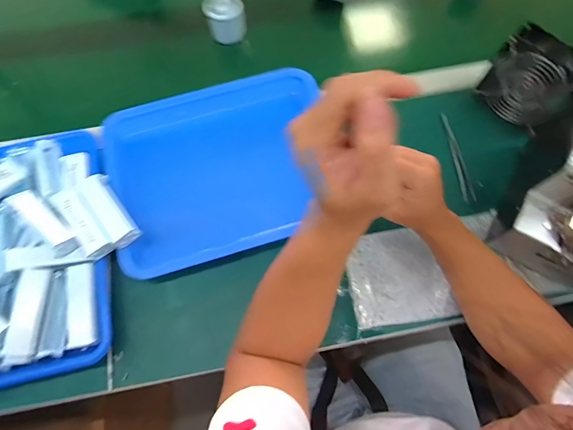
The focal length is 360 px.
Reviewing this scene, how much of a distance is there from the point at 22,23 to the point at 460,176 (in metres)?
1.255

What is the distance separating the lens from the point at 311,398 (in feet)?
1.886

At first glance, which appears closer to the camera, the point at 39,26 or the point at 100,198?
the point at 100,198

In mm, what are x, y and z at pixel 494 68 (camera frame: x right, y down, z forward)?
(323, -228, 565)

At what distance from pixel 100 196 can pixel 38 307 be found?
15.4 centimetres

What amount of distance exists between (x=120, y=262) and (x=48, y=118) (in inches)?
36.63

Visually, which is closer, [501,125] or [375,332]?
[375,332]

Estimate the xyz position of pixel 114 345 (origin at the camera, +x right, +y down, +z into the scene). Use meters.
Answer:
(-0.222, 0.168, 0.468)

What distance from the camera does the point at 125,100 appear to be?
49.96 inches

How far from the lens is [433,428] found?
0.431 m

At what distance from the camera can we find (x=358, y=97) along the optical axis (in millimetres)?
192

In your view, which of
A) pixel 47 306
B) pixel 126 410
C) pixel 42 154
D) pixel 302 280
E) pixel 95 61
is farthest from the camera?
pixel 95 61

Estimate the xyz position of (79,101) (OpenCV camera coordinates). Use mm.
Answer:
(-683, -374, 1201)

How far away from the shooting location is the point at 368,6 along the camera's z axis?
2547mm

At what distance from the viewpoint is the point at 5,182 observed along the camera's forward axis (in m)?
0.492

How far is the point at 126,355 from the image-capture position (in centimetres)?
46.4

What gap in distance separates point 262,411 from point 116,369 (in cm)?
25.3

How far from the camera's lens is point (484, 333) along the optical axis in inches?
17.49

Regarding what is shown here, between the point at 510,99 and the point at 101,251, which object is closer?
the point at 101,251

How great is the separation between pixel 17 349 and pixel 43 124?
95.1 centimetres

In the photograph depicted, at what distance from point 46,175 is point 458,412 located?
2.401ft

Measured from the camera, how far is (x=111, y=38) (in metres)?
1.169

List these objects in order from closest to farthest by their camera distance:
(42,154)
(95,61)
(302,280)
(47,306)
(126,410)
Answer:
1. (302,280)
2. (47,306)
3. (42,154)
4. (126,410)
5. (95,61)
